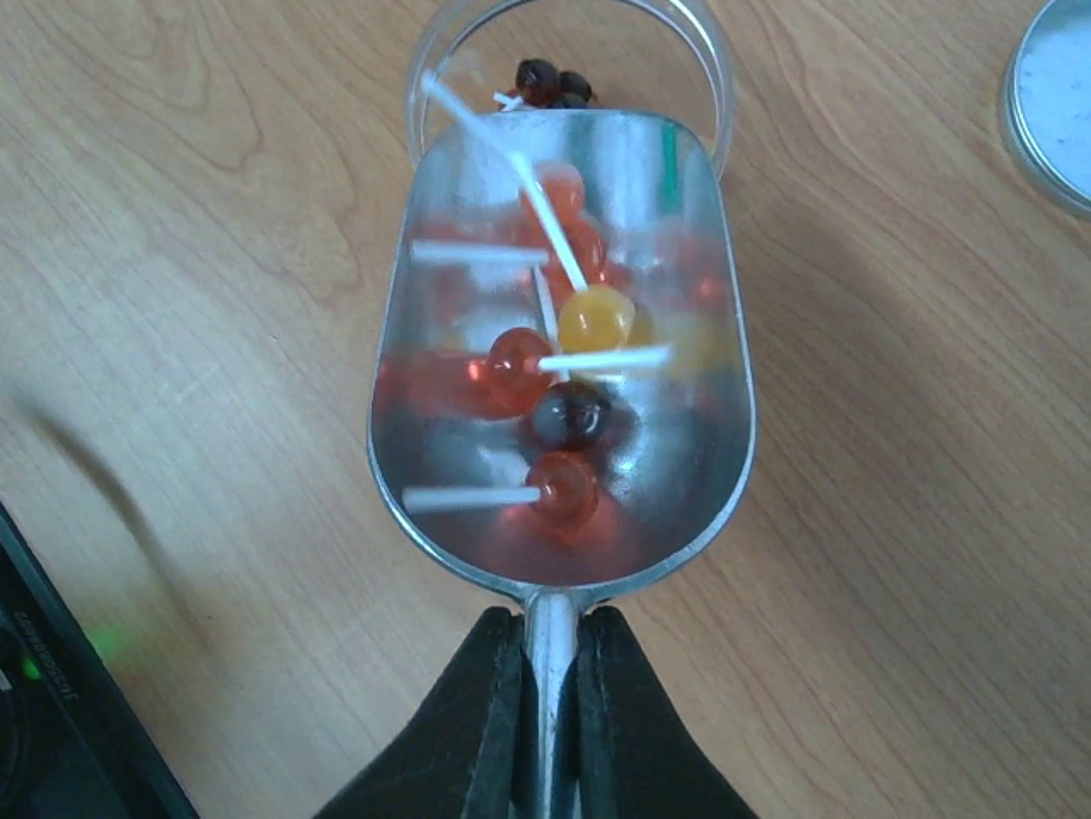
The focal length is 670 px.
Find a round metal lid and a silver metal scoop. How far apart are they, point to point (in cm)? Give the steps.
Round metal lid: pixel (1047, 86), depth ≈ 21.6 cm
Silver metal scoop: pixel (672, 464), depth ≈ 11.4 cm
Difference in the image plane ≈ 18.3 cm
Depth difference = 21.6 - 11.4 = 10.2 cm
Total distance = sqrt(difference in the image plane^2 + depth difference^2) = sqrt(18.3^2 + 10.2^2) = 21.0 cm
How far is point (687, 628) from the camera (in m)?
0.21
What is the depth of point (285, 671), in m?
0.21
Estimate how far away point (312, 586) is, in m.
0.22
